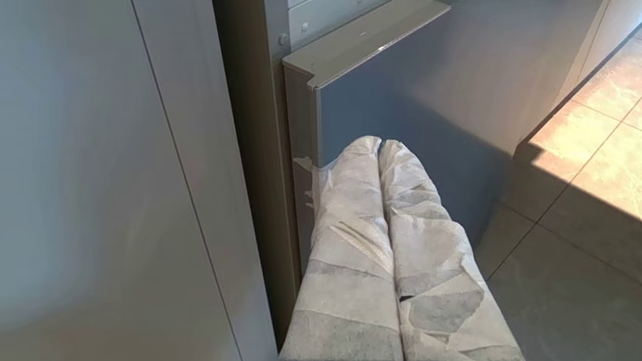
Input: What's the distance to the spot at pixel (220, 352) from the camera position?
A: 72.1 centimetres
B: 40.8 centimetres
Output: A
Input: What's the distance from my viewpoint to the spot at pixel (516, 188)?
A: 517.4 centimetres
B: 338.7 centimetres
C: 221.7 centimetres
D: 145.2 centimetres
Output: D
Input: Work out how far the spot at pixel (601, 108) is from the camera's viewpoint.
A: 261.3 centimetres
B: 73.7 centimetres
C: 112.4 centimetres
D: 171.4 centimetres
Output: D
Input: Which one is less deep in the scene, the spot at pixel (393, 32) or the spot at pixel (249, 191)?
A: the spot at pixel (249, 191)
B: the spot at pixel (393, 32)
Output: B
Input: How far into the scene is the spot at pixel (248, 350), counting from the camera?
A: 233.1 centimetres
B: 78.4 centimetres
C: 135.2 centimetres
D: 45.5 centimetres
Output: B
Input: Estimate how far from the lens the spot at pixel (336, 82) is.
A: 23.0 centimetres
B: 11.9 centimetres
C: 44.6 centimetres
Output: C
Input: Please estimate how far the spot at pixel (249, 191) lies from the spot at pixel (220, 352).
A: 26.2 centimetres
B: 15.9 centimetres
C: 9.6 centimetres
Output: A
